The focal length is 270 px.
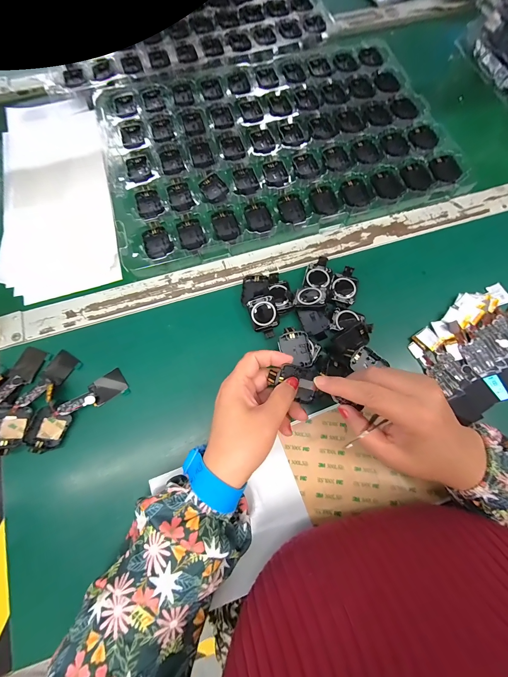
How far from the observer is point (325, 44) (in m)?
0.463

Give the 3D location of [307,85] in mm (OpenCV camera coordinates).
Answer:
(87, -415, 435)

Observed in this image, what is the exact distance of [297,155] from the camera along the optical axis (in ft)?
1.275

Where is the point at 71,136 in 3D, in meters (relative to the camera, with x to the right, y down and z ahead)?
(-0.285, -0.316, 0.414)

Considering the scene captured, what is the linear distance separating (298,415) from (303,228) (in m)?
0.245

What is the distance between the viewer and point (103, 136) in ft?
1.323

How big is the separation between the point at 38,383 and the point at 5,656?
0.782 feet

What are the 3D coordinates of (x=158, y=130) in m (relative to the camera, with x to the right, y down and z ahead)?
(-0.146, -0.317, 0.405)

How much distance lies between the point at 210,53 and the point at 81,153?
278 mm

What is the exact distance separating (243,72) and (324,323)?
45.6 centimetres

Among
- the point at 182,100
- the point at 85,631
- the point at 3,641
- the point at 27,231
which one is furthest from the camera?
the point at 182,100

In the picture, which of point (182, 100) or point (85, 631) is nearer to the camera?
point (85, 631)

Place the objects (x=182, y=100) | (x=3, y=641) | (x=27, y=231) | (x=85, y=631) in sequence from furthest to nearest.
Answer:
(x=182, y=100), (x=27, y=231), (x=3, y=641), (x=85, y=631)

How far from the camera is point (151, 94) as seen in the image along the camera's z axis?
424mm

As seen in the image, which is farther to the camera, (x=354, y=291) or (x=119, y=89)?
(x=119, y=89)

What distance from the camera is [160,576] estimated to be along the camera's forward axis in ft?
0.627

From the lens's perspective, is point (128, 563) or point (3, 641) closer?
point (128, 563)

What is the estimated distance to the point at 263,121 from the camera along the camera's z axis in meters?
0.409

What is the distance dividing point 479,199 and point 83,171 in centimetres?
58.4

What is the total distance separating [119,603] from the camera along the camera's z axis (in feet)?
0.620

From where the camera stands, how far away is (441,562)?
208mm

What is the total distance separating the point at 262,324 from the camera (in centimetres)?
30.9

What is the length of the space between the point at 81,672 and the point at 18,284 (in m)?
0.385
